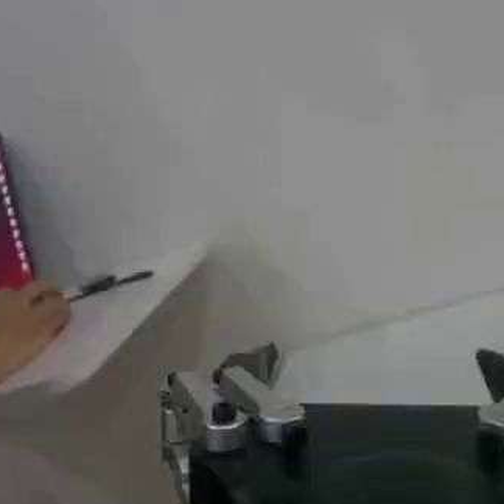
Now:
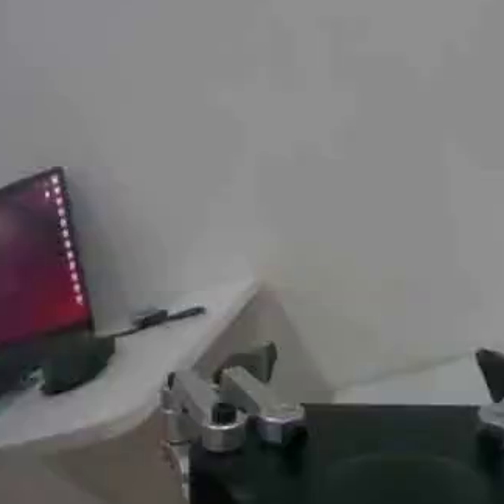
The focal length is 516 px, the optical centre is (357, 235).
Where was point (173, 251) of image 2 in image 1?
[121, 217]
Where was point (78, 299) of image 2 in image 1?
[24, 266]
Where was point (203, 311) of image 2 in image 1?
[151, 275]
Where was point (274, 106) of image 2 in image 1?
[219, 69]
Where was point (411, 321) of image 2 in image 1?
[359, 282]
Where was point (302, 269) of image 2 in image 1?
[252, 233]
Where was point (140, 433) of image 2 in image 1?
[95, 398]
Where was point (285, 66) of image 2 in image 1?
[228, 27]
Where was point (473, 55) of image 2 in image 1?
[416, 18]
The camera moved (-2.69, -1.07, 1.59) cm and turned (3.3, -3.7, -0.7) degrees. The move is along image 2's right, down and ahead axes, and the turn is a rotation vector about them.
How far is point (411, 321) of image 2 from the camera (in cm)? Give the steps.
Match in image 1: (359, 282)
Lens distortion: small
Corrected for the turn = (359, 282) rotated by (-3.3, 3.7, 0.7) degrees = (392, 313)
Disparity in x = 392 - 411 = -19 px
Pixels from centre = 392 - 357 = 35 px
Depth = (focal length * move right - pixels from centre * move ahead) / disparity = (516 * (-2.69) - 35 * 1.59) / (-19) = (-1388.04 - 55.65) / (-19) = -1443.69 / (-19) = 76.0 cm
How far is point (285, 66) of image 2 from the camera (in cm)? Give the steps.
Match in image 1: (228, 27)
Lens distortion: small
Corrected for the turn = (228, 27) rotated by (-3.3, 3.7, 0.7) degrees = (267, 62)
Disparity in x = 267 - 285 = -18 px
Pixels from centre = 267 - 357 = -90 px
Depth = (focal length * move right - pixels from centre * move ahead) / disparity = (516 * (-2.69) - (-90) * 1.59) / (-18) = (-1388.04 - (-143.1)) / (-18) = -1244.94 / (-18) = 69.2 cm
